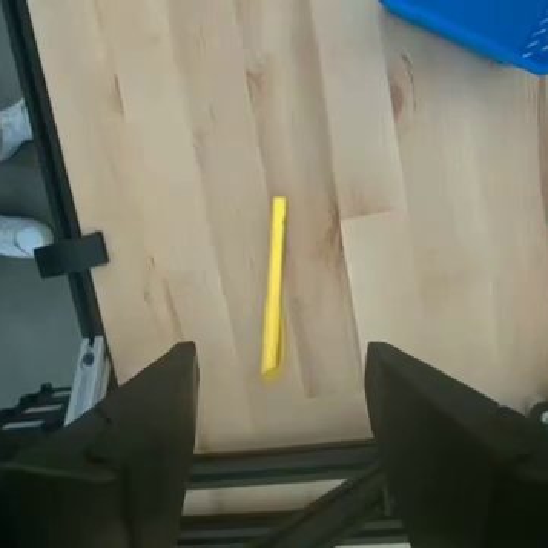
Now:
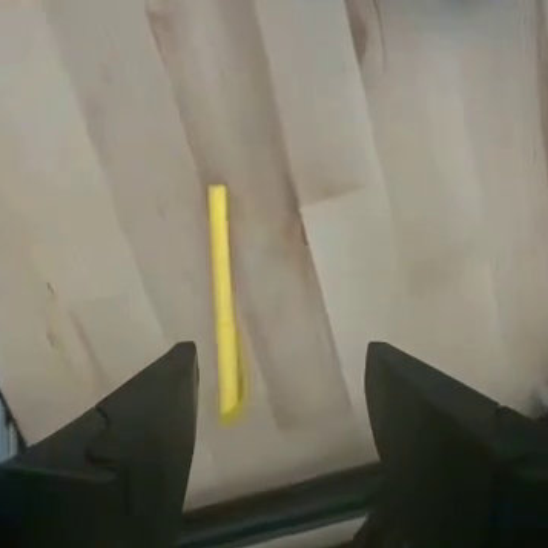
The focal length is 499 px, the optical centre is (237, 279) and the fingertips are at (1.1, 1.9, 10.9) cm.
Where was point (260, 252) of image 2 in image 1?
[307, 251]
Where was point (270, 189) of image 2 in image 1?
[319, 204]
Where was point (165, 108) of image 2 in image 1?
[249, 138]
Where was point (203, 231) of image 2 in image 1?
[266, 230]
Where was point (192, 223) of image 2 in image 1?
[259, 223]
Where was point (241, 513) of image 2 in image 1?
[266, 460]
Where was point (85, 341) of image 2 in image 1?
[169, 302]
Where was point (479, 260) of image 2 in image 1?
[483, 280]
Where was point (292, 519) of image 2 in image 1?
[304, 469]
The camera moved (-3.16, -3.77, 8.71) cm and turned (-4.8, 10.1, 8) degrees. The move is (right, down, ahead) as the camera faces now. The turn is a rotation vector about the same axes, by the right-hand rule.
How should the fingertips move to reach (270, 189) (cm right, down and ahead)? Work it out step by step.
In image 1: (319, 204)
Lens distortion: small
With the camera's turn undone = (319, 204) rotated by (4.8, -10.1, -8) degrees = (217, 157)
Parallax in x = 217 - 270 = -53 px
Pixels from centre = 217 - 237 = -20 px
Depth = (focal length * move right - pixels from centre * move ahead) / parallax = (499 * (-3.16) - (-20) * 8.71) / (-53) = (-1576.84 - (-174.2)) / (-53) = -1402.64 / (-53) = 26.5 cm
Right of the camera = (x - centre x) * depth / focal length = (270 - 237) * 26.5 / 499 = 1.8 cm
Down from the camera = (y - centre y) * depth / focal length = (189 - 279) * 26.5 / 499 = -4.8 cm
From the fingertips = (right, down, depth) - fingertips = (1.8, -4.8, 26.5) - (1.1, 1.9, 10.9) = (0.7, -6.7, 15.6) cm
Would the fingertips close on that exact spot? no
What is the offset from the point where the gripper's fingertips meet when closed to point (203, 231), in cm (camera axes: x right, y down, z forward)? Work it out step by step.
In image 1: (266, 230)
Lens distortion: small
With the camera's turn undone = (266, 230) rotated by (4.8, -10.1, -8) degrees = (168, 189)
Parallax in y = 189 - 231 = -42 px
Pixels from centre = 189 - 279 = -90 px
Depth = (focal length * move down - pixels from centre * move ahead) / parallax = (499 * (-3.77) - (-90) * 8.71) / (-42) = (-1881.23 - (-783.9)) / (-42) = -1097.33 / (-42) = 26.1 cm
Right of the camera = (x - centre x) * depth / focal length = (203 - 237) * 26.1 / 499 = -1.8 cm
Down from the camera = (y - centre y) * depth / focal length = (231 - 279) * 26.1 / 499 = -2.5 cm
From the fingertips = (right, down, depth) - fingertips = (-1.8, -2.5, 26.1) - (1.1, 1.9, 10.9) = (-2.9, -4.4, 15.2) cm
Would the fingertips close on that exact spot? no
